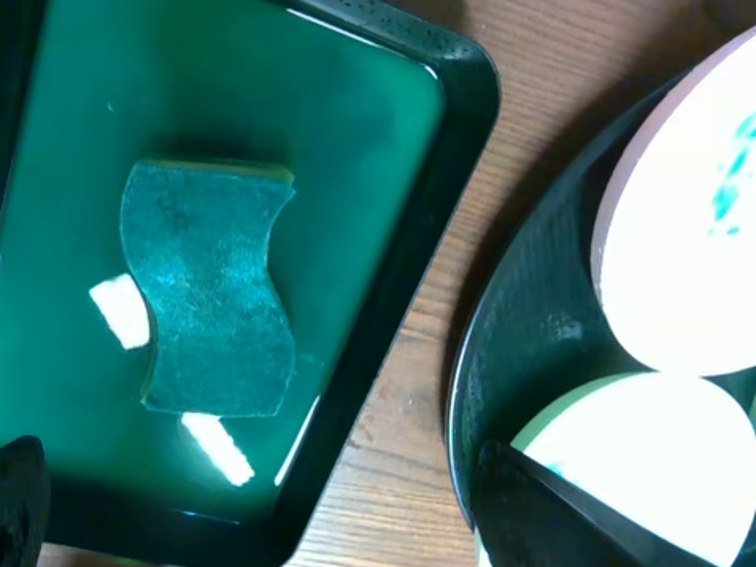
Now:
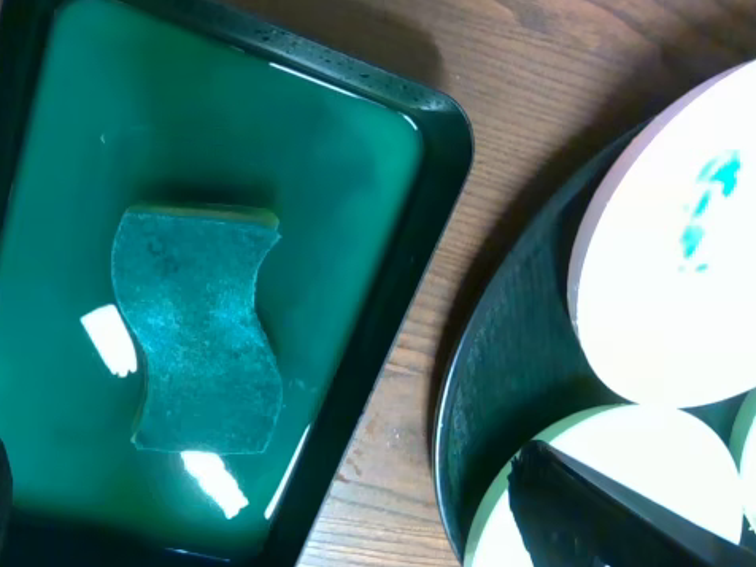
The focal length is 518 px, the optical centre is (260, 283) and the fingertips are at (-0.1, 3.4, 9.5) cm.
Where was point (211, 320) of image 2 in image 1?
[222, 278]
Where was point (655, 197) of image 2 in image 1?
[688, 156]
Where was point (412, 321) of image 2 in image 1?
[428, 284]
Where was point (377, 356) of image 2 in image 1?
[391, 321]
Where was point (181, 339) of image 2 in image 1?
[192, 298]
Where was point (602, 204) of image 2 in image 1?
[631, 163]
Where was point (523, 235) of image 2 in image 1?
[546, 196]
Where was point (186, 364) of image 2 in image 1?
[197, 324]
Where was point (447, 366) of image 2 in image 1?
[463, 331]
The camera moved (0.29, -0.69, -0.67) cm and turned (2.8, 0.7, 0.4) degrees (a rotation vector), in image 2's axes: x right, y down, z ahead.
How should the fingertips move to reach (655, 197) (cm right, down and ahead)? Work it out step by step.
Match in image 1: (688, 156)
Lens distortion: small
Without the rotation = (688, 156) rotated by (-2.8, -0.7, -0.4) degrees = (672, 181)
Shift in x = 672 - 655 = 17 px
Pixels from centre = 672 - 260 = 412 px
Depth = (focal length * move right - pixels from centre * move ahead) / shift = (518 * 0.29 - 412 * (-0.67)) / 17 = (150.22 - (-276.04)) / 17 = 426.26 / 17 = 25.1 cm
Right of the camera: about 19.4 cm
Down from the camera: about -4.2 cm
From the fingertips = (right, down, depth) - fingertips = (19.4, -4.2, 25.1) - (-0.1, 3.4, 9.5) = (19.5, -7.6, 15.6) cm
Would closing now pinch that exact spot? no
